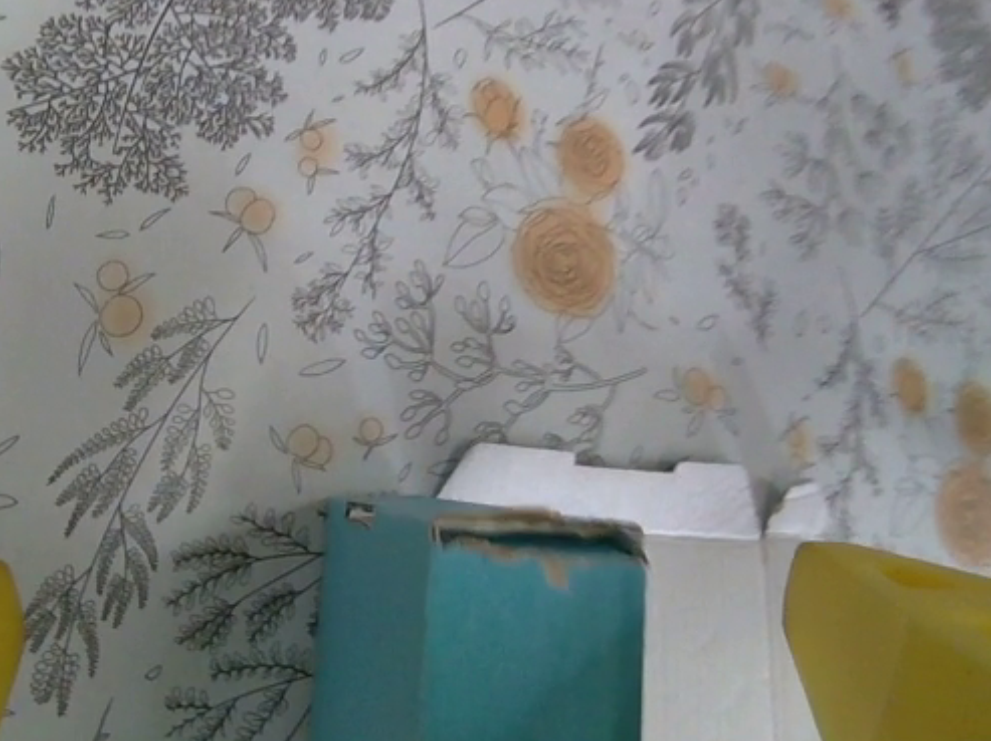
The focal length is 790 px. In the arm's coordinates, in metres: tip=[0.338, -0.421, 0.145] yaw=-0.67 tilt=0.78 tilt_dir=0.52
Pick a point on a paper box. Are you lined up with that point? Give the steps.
Paper box: pixel (481, 627)
Where the gripper would land, going straight down: (397, 588)
Offset right in the picture ≈ 0.010 m
Offset up in the picture ≈ -0.004 m
Picture right, in the arm's axes = (cos(yaw), sin(yaw)) = (cos(-0.67), sin(-0.67)) = (0.784, -0.621)
Picture up, in the arm's axes = (-sin(yaw), cos(yaw)) = (0.621, 0.784)
Move = offset right × picture right + offset up × picture up = 0.010 × (0.784, -0.621) + (-0.004) × (0.621, 0.784) = (0.005, -0.009) m
Target = tip + move = (0.338, -0.421) + (0.005, -0.009) = (0.343, -0.430) m
Distance to move = √(0.005² + (-0.009)²) = 0.010 m
Lined up (within 0.02 m)? 0.010 < 0.02, so yes
